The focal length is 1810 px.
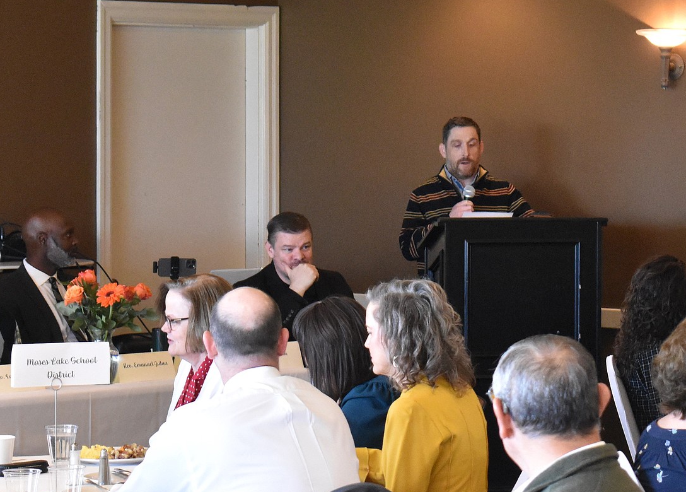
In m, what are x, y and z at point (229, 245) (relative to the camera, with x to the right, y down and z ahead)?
(-0.73, -0.01, 11.68)

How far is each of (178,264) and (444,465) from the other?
16.3 ft

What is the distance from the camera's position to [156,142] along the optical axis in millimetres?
11383

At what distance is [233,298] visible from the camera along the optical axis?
13.9 ft

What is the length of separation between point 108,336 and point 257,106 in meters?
5.43

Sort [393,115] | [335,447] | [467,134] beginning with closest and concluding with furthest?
[335,447]
[467,134]
[393,115]

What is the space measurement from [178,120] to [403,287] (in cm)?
680

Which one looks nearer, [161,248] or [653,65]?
[653,65]

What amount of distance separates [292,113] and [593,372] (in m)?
8.55

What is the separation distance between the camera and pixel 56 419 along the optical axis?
16.7ft

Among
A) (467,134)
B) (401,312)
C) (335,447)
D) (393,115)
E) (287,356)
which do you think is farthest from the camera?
(393,115)

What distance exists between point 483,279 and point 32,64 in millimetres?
4587

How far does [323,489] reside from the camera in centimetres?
366

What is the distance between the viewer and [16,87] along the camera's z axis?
418 inches

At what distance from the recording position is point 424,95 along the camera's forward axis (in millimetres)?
10836

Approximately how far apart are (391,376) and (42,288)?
403 cm

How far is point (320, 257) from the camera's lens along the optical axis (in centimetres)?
1138

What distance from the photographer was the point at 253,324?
409 centimetres

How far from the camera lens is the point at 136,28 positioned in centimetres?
1125

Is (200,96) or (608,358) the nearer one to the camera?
(608,358)

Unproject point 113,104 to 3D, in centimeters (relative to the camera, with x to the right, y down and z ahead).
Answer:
(-142, -87, 1115)

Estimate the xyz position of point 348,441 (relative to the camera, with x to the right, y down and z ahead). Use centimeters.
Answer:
(1, 43, 395)

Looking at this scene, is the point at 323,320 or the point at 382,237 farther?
the point at 382,237
